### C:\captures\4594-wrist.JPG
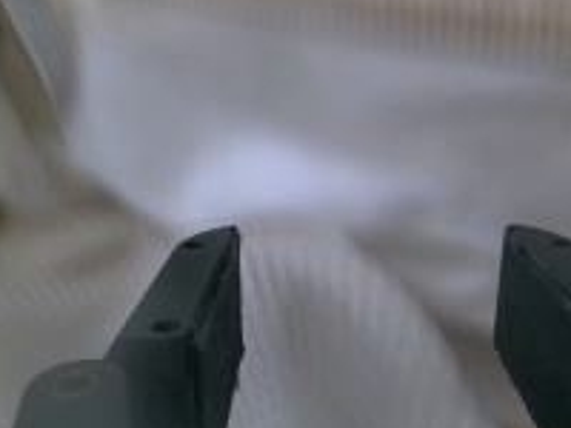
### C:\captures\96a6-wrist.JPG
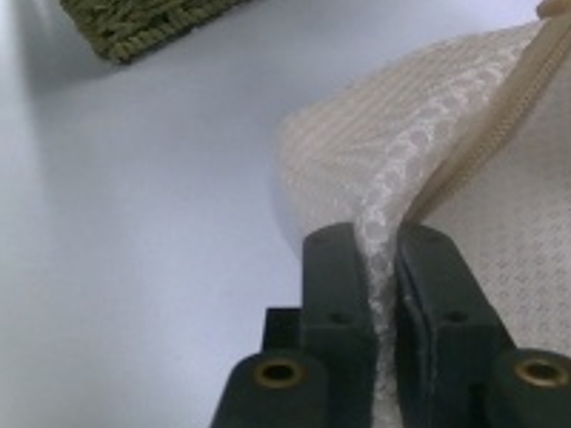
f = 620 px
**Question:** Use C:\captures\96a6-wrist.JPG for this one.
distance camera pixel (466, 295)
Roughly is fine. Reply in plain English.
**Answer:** It's 3 inches away.

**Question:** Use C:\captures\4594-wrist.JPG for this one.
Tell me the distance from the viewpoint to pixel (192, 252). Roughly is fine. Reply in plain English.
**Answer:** Approximately 4 inches.

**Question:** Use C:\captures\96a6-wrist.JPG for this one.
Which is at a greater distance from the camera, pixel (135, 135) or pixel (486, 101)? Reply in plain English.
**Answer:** That would be pixel (135, 135).

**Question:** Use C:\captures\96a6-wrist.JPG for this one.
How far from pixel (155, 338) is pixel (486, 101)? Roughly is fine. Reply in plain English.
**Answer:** Close to 4 inches.

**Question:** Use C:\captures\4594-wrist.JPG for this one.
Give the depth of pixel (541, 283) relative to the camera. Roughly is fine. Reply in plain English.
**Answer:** Maybe 3 inches.

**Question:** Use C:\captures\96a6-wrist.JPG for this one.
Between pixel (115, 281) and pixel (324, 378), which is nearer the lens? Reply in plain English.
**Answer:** Closer: pixel (324, 378)

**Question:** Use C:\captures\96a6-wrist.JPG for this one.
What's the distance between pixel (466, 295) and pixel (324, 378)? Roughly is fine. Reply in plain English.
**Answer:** Around 1 inch.

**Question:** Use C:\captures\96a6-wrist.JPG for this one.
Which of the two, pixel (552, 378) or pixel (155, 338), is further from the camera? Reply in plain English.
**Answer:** pixel (155, 338)

